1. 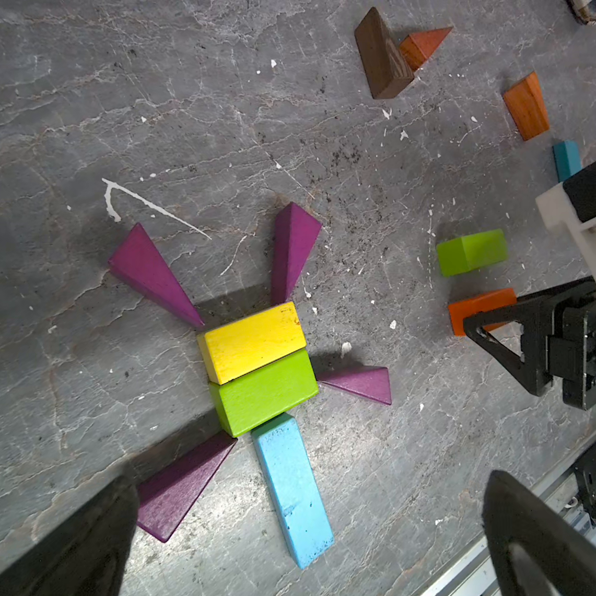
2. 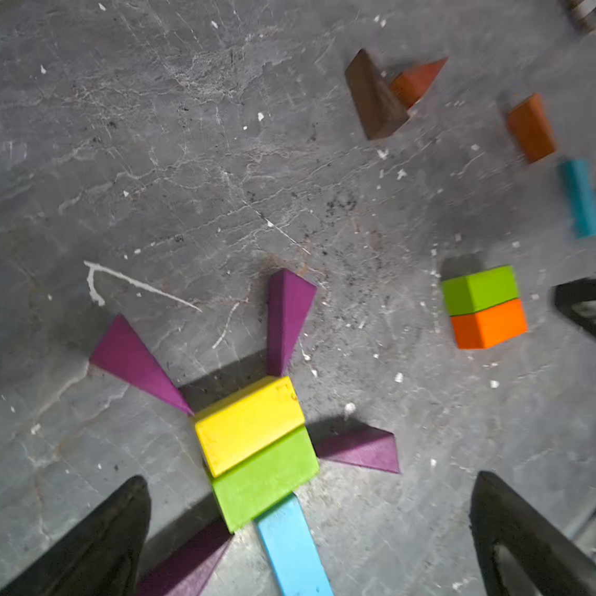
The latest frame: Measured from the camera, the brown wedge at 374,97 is 28.4 cm away.
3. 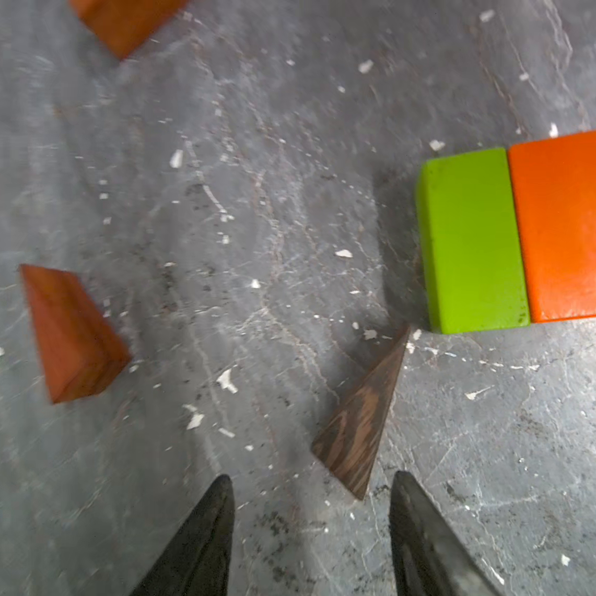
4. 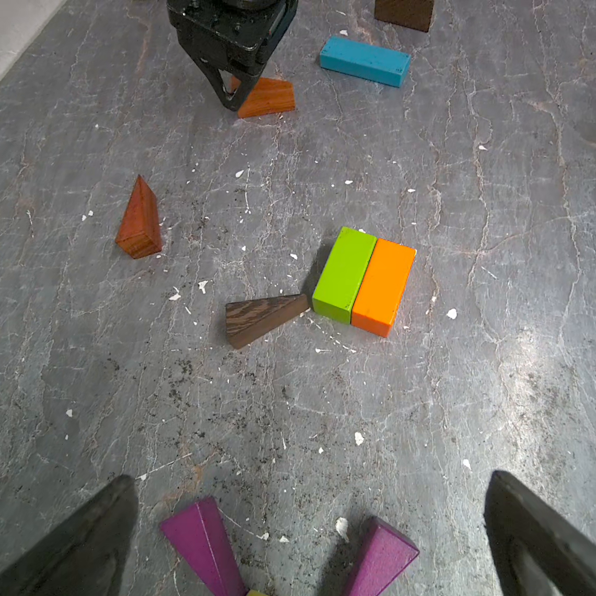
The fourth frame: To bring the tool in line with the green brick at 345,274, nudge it right.
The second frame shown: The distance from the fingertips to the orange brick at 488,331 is 24.8 cm.
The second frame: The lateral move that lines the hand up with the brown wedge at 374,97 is 5.2 cm right.
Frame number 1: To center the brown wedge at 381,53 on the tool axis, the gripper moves 5.9 cm right and 12.7 cm up.
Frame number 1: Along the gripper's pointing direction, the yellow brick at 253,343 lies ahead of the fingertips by 11.4 cm.
